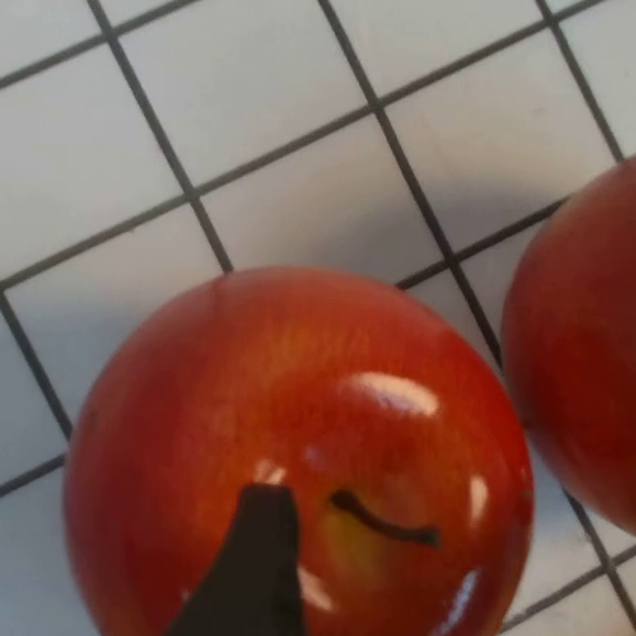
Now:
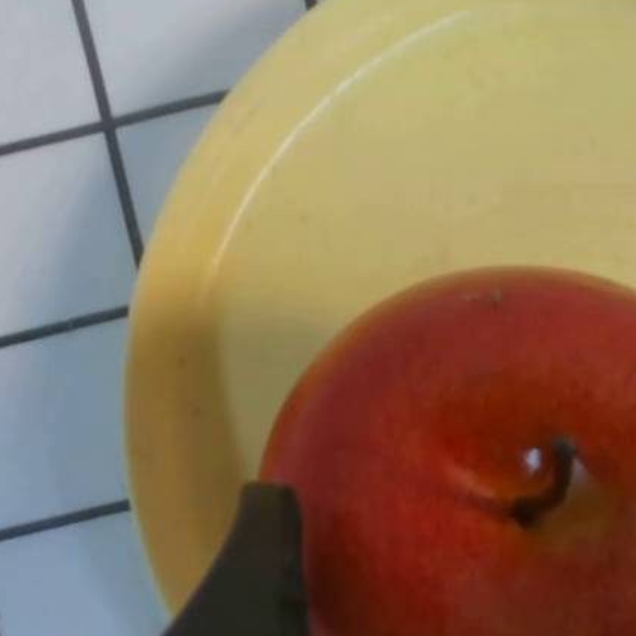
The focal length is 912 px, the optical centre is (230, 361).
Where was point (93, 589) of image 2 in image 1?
out of view
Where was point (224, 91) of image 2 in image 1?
out of view
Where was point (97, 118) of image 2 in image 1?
out of view
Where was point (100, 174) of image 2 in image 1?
out of view
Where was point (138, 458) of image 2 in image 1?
out of view
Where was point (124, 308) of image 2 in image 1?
out of view
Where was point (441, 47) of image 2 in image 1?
out of view
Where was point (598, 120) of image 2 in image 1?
out of view
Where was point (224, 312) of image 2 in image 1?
out of view
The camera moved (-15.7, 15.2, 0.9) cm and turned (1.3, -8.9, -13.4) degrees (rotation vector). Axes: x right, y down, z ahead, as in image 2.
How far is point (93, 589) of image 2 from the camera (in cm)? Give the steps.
Same point in image 1: out of view, so can't triangulate
Depth by eye ~ 19.7 cm
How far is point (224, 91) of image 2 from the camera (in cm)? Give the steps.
Same point in image 1: out of view, so can't triangulate
Depth by eye ~ 20.1 cm
